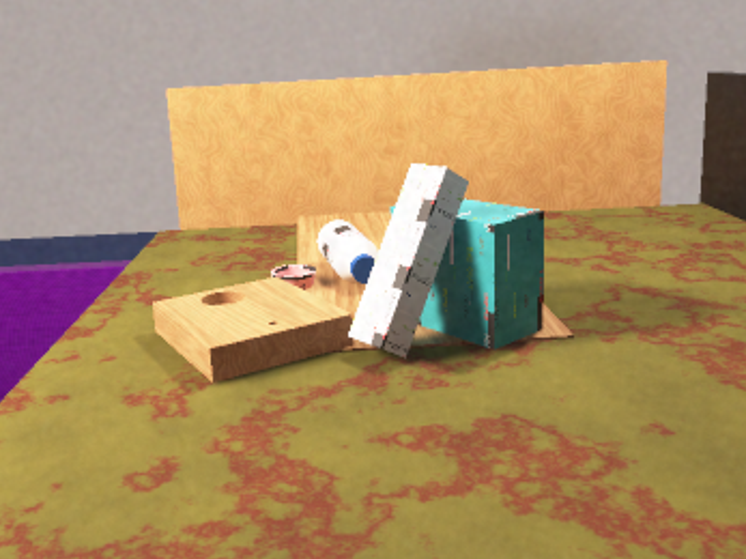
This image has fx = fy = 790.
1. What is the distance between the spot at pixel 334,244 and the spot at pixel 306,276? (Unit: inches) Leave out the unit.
2.2
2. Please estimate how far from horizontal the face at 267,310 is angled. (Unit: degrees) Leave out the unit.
0
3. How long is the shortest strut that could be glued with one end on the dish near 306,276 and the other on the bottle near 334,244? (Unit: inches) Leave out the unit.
0.8
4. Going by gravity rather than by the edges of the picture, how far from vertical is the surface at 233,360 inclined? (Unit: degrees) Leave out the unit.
0
